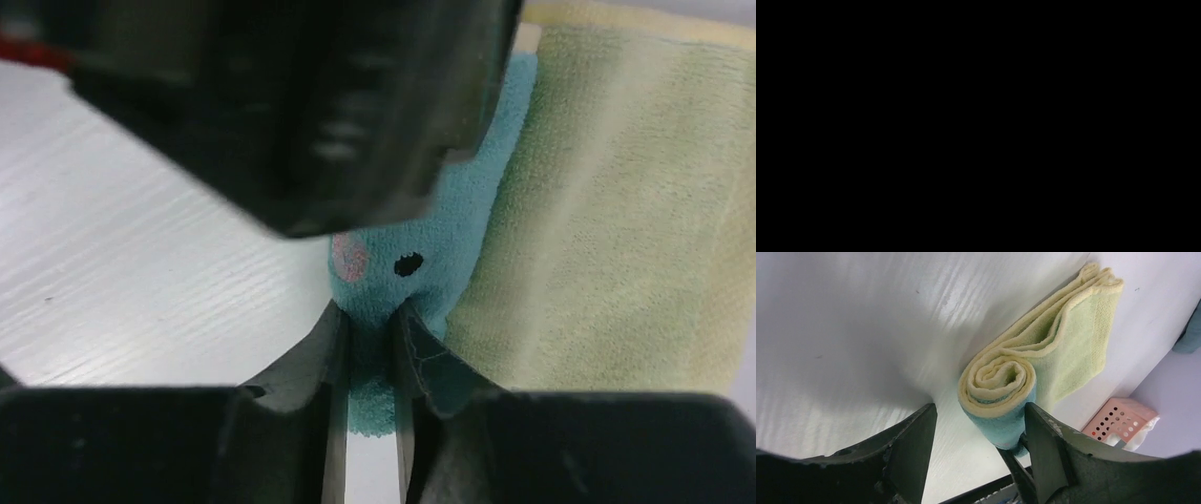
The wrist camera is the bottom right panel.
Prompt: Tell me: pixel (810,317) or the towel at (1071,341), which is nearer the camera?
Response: pixel (810,317)

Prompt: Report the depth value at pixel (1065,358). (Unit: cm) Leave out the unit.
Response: 18.3

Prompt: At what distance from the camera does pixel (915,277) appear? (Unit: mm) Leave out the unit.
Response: 93

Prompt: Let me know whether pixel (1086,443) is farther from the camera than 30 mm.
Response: Yes

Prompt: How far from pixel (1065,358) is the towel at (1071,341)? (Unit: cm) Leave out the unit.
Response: 1.6

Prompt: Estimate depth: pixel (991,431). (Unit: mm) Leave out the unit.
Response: 150

